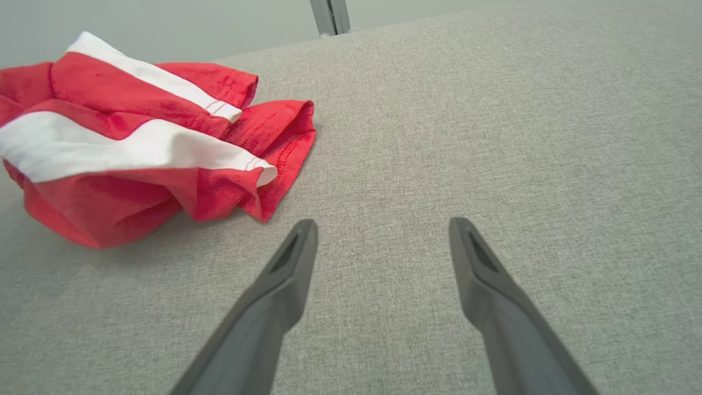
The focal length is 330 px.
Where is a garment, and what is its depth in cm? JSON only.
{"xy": [131, 140], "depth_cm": 18.3}
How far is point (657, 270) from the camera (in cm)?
16.8
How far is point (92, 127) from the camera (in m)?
0.179
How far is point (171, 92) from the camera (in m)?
0.219
